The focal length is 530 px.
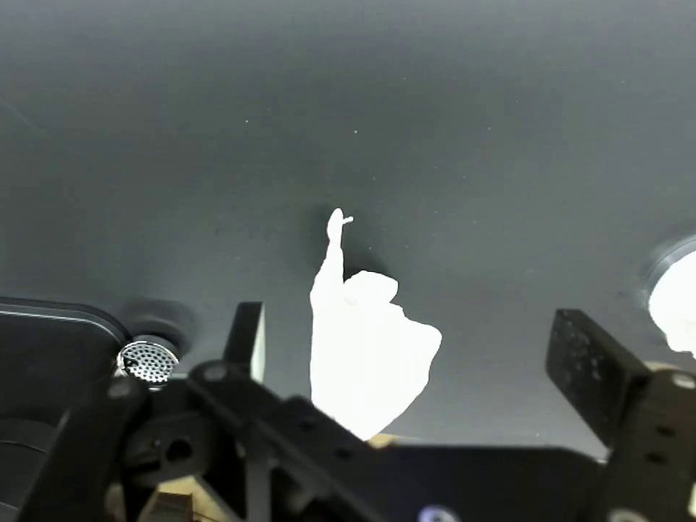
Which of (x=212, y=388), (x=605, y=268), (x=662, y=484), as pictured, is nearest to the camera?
(x=662, y=484)

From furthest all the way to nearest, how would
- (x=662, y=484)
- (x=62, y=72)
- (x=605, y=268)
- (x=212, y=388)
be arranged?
(x=605, y=268) → (x=62, y=72) → (x=212, y=388) → (x=662, y=484)

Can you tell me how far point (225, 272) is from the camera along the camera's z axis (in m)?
0.689

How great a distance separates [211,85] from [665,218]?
54.3 cm

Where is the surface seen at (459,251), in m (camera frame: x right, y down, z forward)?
(0.138, -0.012, 0.676)

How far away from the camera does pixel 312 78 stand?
55.8 cm

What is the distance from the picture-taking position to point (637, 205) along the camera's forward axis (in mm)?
644

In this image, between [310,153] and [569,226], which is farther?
[569,226]

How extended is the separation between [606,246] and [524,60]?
25.9 cm

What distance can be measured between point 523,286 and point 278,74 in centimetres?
40.6

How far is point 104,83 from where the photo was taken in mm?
555

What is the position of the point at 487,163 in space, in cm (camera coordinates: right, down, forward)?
(15.6, -11.0, 61.3)

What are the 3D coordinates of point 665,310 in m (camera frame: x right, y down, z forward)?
(0.397, 0.063, 0.699)

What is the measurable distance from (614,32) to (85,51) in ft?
1.747

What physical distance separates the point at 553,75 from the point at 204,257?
45.2cm

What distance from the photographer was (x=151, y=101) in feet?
1.858

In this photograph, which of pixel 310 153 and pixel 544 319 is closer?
pixel 310 153

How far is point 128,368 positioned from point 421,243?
442 millimetres

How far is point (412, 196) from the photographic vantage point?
0.634 meters

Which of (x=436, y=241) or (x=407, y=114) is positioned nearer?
(x=407, y=114)

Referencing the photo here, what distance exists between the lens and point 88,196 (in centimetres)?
62.6

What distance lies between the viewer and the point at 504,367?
0.784 m

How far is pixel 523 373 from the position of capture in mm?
790
